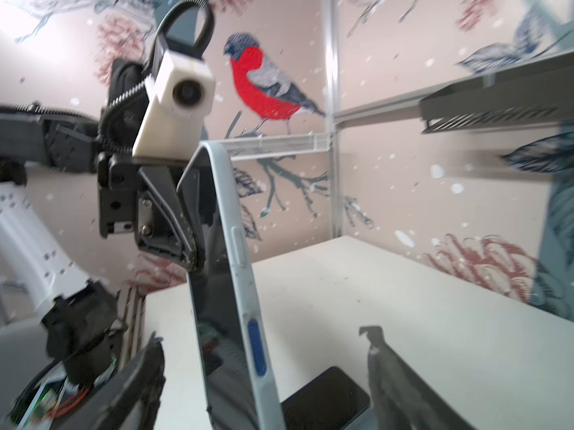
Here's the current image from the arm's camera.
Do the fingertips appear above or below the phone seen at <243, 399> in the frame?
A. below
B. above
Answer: B.
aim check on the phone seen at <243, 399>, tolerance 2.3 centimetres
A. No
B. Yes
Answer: A.
